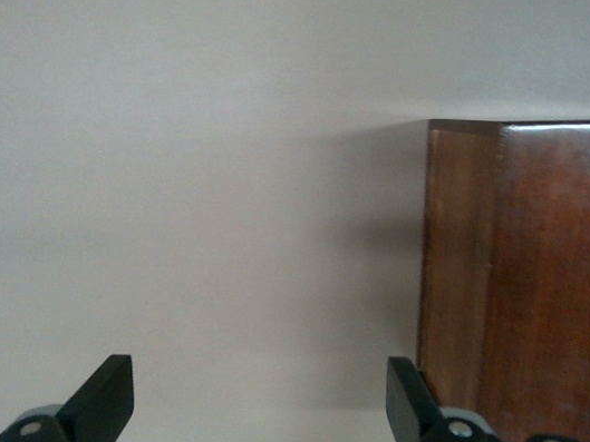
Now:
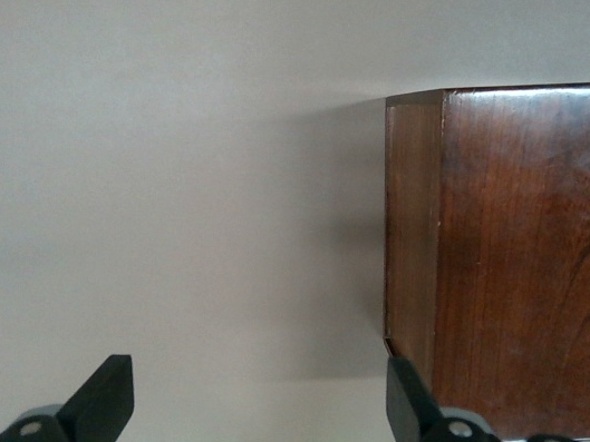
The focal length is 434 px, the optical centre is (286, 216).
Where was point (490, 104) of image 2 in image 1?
[553, 139]
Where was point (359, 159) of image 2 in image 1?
[398, 183]
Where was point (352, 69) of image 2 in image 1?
[394, 88]
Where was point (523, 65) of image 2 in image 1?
[580, 87]
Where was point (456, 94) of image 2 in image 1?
[514, 127]
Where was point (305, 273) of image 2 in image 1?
[335, 298]
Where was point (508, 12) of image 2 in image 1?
[565, 31]
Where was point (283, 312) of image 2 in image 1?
[311, 337]
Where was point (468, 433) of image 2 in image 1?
on the gripper
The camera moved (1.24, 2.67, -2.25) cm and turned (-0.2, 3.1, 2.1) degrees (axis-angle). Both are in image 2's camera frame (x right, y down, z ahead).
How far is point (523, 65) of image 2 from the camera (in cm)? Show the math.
Match in image 1: (580, 87)
Lens distortion: small
With the camera's turn undone = (580, 87) rotated by (0.2, -3.1, -2.1) degrees = (543, 80)
Parallax in x = 543 - 523 = 20 px
Pixels from centre = 543 - 286 = 257 px
Depth = (focal length × move right - pixels from centre × move ahead) / parallax = (434 × 1.24 - 257 × (-2.25)) / 20 = (538.16 - (-578.25)) / 20 = 1116.41 / 20 = 55.8 cm
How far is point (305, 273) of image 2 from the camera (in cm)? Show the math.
Match in image 1: (335, 298)
Lens distortion: small
With the camera's turn undone = (335, 298) rotated by (0.2, -3.1, -2.1) degrees = (314, 295)
Parallax in y = 295 - 273 = 22 px
Pixels from centre = 295 - 216 = 79 px
Depth = (focal length × move down - pixels from centre × move ahead) / parallax = (434 × 2.67 - 79 × (-2.25)) / 22 = (1158.78 - (-177.75)) / 22 = 1336.53 / 22 = 60.8 cm
